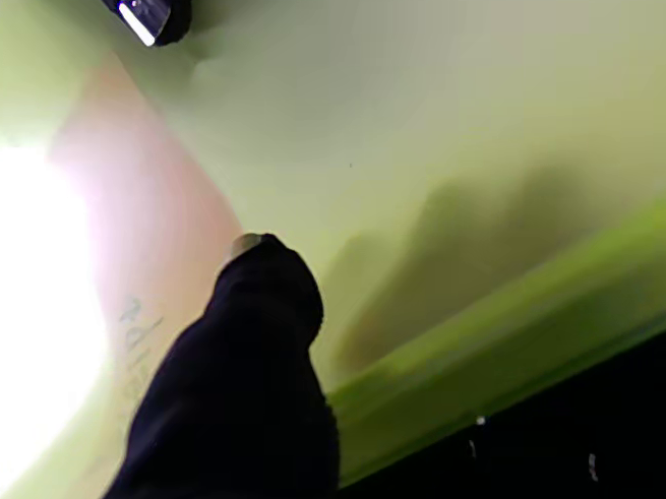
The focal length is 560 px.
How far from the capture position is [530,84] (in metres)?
0.13

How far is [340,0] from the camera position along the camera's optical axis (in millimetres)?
158

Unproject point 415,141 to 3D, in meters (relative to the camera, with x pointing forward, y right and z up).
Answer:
(0.143, 0.022, 0.028)

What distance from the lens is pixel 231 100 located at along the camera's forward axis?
17.3 cm

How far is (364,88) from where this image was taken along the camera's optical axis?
15.3 cm

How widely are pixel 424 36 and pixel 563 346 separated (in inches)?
3.51

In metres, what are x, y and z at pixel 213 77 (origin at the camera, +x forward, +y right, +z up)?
(0.177, -0.037, 0.053)

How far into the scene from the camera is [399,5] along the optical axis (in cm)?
15.0

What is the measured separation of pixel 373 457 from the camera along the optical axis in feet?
0.37

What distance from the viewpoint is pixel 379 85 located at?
0.15 metres

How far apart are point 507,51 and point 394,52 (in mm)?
31

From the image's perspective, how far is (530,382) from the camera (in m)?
0.10

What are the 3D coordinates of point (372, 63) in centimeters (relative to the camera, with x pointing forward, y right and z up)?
(15.2, 1.1, 5.1)

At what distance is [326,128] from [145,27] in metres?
0.06

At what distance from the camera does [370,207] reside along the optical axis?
0.15 meters
